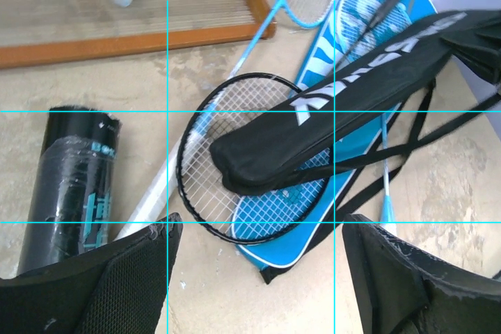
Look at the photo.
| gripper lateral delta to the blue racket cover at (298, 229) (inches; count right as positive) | 1.0 |
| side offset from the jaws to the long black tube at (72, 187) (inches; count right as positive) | -7.4 |
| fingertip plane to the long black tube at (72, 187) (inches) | 3.6 |
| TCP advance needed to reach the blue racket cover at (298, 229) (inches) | 4.9 |
